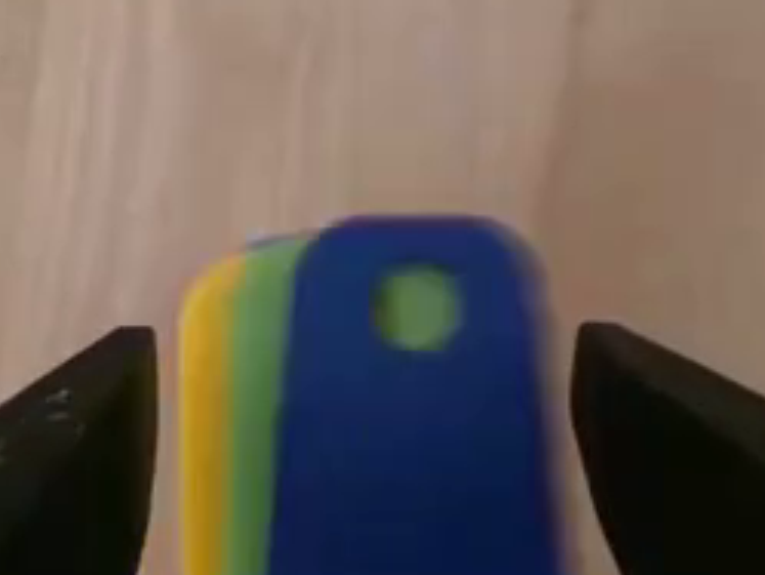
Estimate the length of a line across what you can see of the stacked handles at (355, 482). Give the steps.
Physical span ≈ 4.0 cm
Endpoints: (184, 487), (555, 477)
Span in the image = sqrt((555 - 184)^2 + (487 - 477)^2) = 371 px
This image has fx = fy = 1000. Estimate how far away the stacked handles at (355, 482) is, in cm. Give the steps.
Depth = focal length * physical span / span in the image = 1000 * 4.0 / 371 = 10.8 cm
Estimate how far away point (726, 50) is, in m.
0.16
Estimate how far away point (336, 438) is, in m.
0.10
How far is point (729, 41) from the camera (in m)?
0.16
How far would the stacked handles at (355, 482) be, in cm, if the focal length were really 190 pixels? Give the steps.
Depth = focal length * physical span / span in the image = 190 * 4.0 / 371 = 2.0 cm
